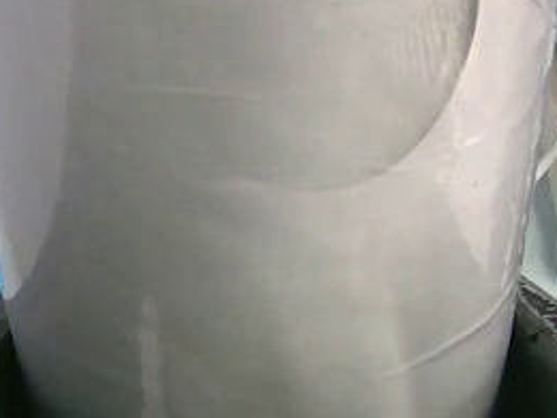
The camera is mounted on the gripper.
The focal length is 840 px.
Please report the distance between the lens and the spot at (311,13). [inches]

2.6 inches

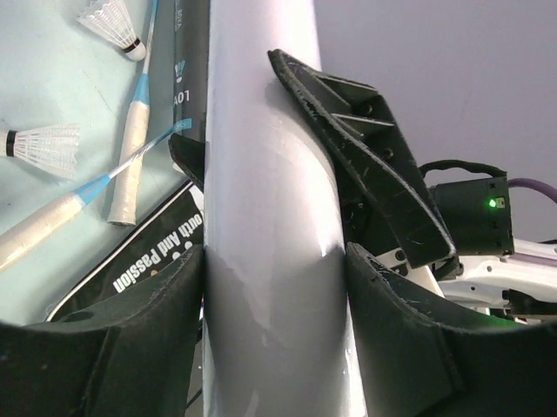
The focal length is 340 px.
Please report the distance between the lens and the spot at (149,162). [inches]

17.8 inches

